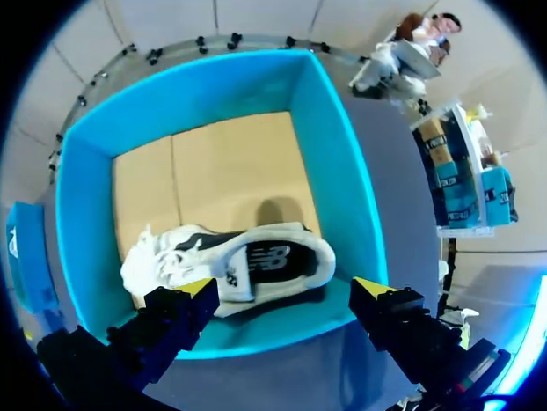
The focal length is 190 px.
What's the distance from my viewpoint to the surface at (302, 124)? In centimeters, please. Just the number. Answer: 25.9
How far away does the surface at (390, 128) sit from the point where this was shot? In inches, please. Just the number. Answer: 13.2
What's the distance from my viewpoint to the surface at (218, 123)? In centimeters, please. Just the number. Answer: 28.1
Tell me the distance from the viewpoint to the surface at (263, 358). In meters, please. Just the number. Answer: 0.246
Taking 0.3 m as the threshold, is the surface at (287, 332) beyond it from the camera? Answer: no
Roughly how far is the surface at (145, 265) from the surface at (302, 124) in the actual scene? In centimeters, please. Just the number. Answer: 28.6
